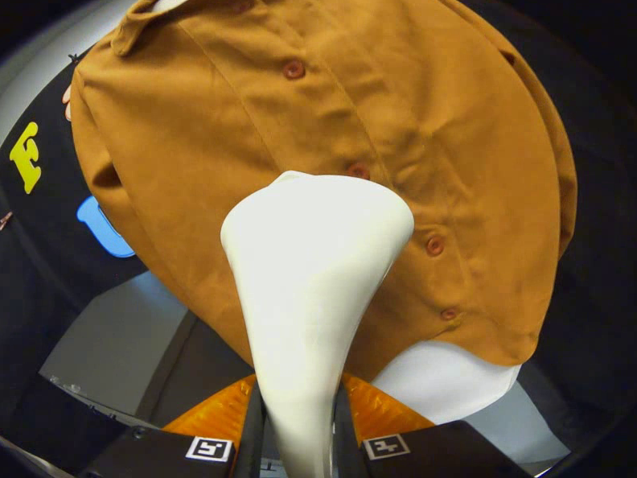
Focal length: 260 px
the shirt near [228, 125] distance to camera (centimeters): 16.7
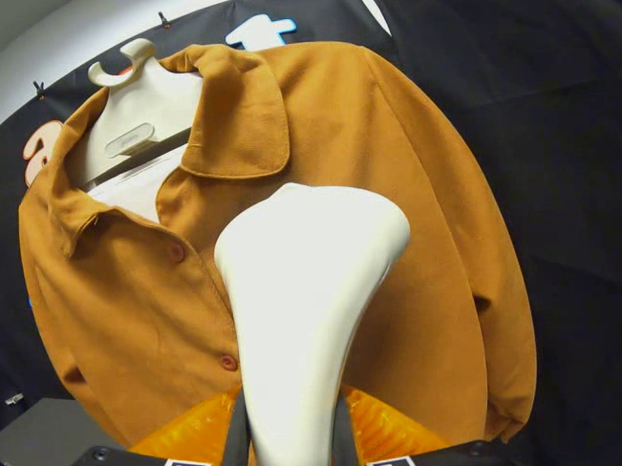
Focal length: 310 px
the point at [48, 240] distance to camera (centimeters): 22.1
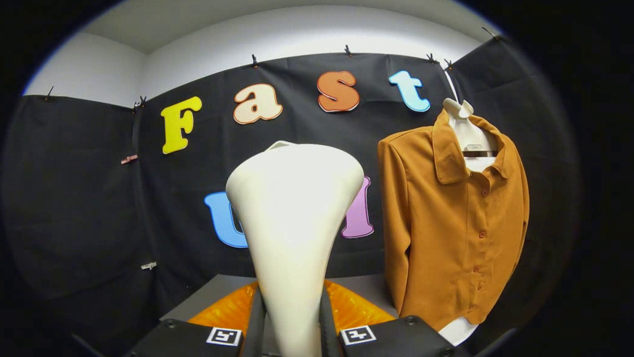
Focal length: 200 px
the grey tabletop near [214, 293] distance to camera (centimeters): 42.4
